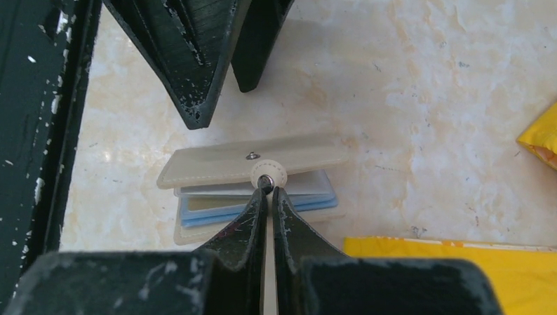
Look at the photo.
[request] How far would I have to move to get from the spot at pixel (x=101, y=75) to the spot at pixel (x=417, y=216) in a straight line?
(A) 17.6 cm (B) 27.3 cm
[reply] (B)
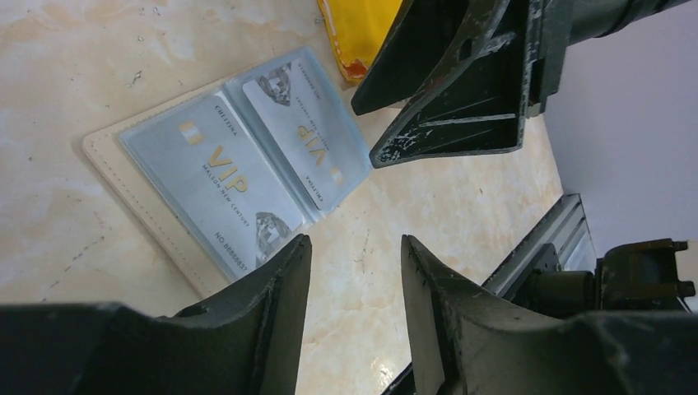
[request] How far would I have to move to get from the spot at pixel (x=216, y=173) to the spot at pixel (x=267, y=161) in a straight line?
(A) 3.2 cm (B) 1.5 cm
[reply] (A)
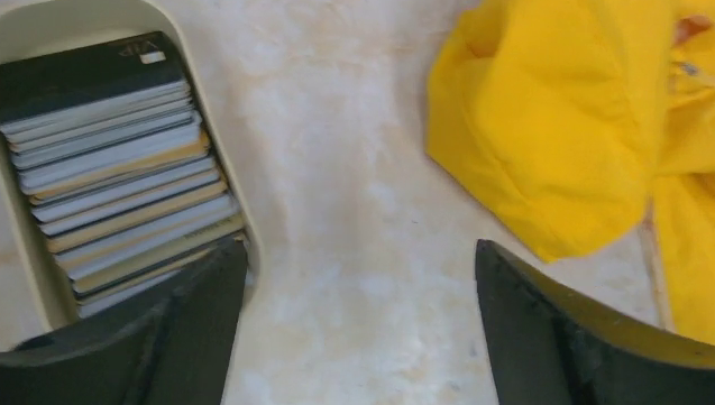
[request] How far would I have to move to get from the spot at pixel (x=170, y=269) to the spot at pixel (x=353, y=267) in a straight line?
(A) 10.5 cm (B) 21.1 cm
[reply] (A)
